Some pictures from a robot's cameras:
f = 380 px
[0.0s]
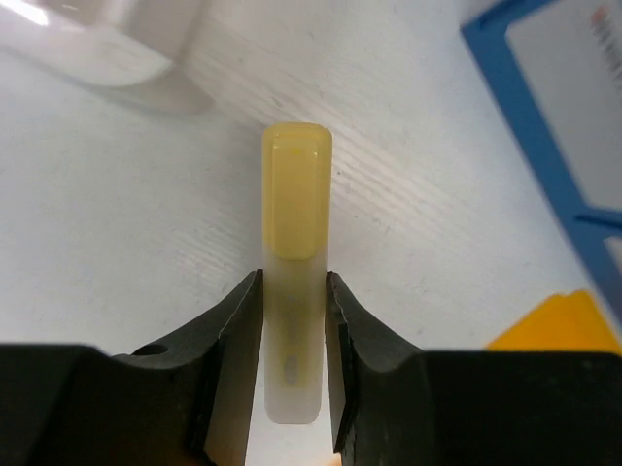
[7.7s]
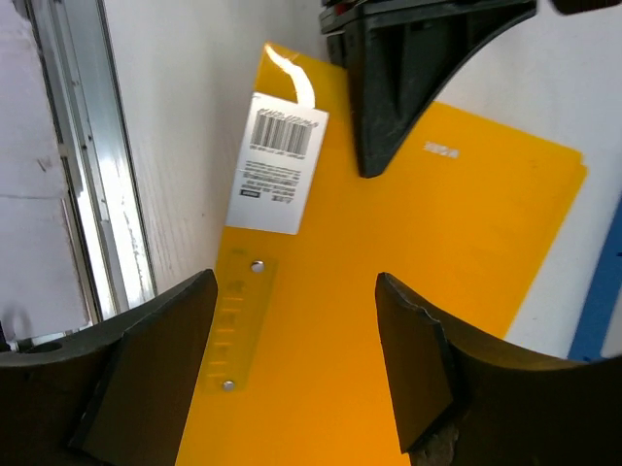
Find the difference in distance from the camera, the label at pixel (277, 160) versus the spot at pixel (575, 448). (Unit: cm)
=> 15.7
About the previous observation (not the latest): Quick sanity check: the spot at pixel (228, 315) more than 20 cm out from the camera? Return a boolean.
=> False
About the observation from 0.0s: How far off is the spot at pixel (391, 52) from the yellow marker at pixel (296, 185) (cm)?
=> 10.0
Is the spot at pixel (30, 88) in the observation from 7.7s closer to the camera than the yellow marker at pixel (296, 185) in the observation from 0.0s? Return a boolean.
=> False
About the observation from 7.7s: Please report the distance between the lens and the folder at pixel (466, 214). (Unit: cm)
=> 24.5
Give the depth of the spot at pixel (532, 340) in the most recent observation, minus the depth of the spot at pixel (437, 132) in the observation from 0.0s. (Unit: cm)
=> 17.2
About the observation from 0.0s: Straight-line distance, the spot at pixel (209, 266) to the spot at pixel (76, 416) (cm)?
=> 16.1
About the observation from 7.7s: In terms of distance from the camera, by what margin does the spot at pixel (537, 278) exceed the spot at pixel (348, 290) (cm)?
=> 11.4
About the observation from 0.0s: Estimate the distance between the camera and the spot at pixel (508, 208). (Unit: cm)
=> 20.0
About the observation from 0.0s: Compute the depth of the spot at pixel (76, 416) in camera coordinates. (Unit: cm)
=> 3.4
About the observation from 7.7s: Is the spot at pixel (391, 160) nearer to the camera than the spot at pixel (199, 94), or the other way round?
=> spot at pixel (391, 160)
